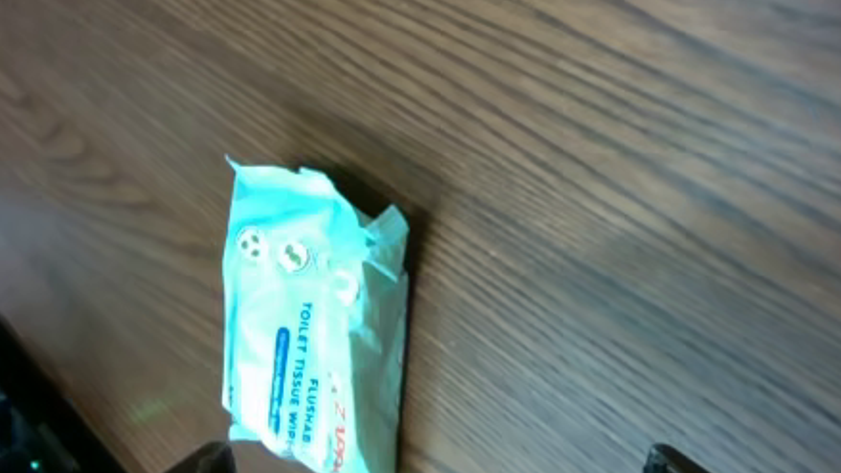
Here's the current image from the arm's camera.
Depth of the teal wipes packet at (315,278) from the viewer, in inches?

8.2

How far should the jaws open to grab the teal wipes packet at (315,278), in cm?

6.4

